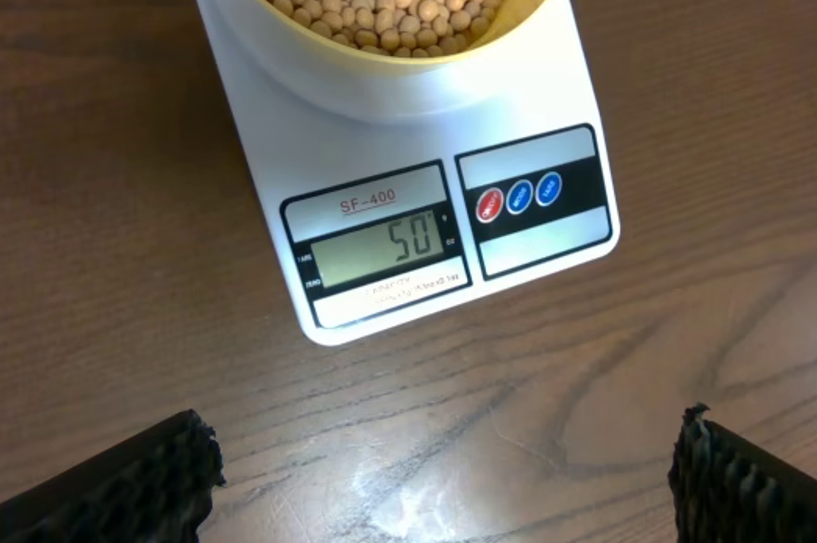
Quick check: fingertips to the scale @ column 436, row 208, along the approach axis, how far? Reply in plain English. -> 0.131m.
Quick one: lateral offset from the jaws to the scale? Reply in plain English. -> For the scale: 0.005m to the left.
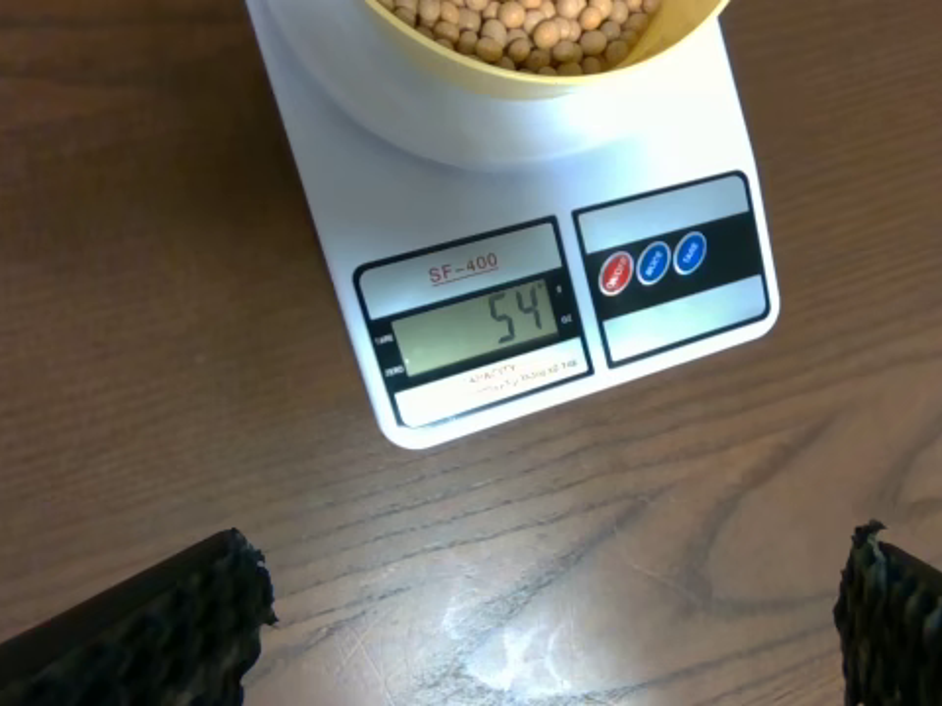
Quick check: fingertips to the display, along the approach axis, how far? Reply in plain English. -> 0.117m.
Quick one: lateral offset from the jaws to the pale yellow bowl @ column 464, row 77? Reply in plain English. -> For the pale yellow bowl: 0.022m to the left.
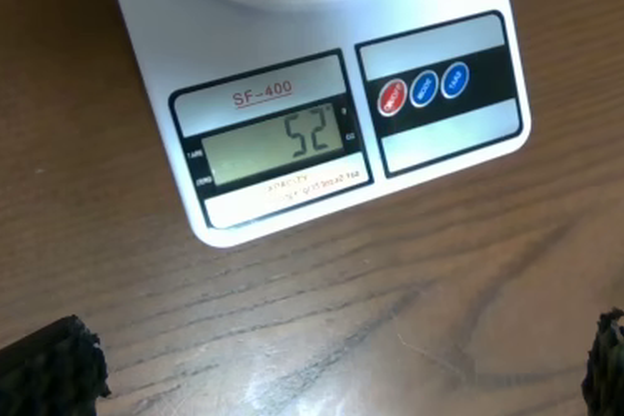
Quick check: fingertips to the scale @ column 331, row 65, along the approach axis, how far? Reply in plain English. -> 0.135m.
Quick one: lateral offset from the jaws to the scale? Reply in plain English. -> For the scale: 0.006m to the left.
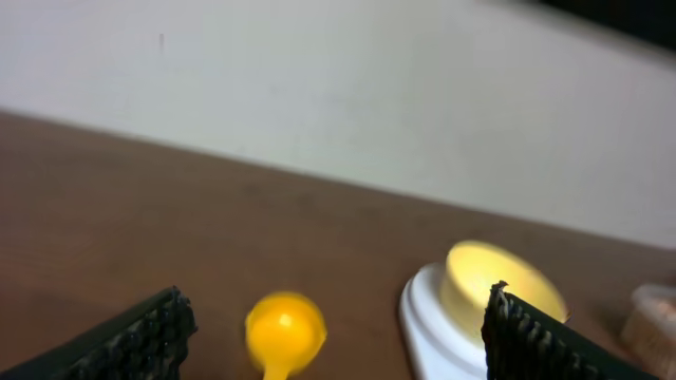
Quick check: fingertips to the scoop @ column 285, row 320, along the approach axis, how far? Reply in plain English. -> 0.158m.
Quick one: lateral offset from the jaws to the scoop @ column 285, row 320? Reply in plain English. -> For the scoop @ column 285, row 320: 0.050m to the left.
